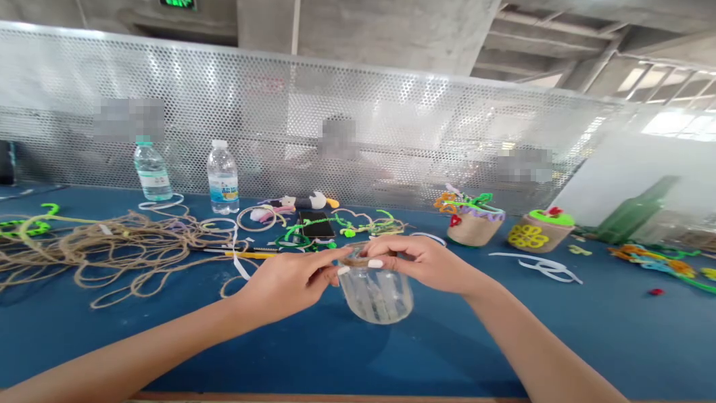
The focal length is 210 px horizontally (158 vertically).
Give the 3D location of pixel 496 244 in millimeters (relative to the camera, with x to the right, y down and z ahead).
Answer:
(357, 151, 620)

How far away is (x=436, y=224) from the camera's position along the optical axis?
723 mm

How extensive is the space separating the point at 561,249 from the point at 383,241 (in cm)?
67.7

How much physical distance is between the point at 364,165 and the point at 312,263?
33.65 inches

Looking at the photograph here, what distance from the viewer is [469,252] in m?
0.544

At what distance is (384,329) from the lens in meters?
0.265

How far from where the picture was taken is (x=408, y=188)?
2.956ft

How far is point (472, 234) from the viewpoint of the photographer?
21.38 inches

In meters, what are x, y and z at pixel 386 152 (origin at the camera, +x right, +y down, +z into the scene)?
(0.122, -0.298, 1.042)

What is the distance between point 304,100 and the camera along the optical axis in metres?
2.987

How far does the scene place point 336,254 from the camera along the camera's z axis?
0.226 meters

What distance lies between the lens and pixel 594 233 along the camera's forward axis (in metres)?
0.845

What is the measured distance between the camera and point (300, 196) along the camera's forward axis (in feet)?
2.534

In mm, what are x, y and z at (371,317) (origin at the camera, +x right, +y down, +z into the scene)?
(15, 179, 245)
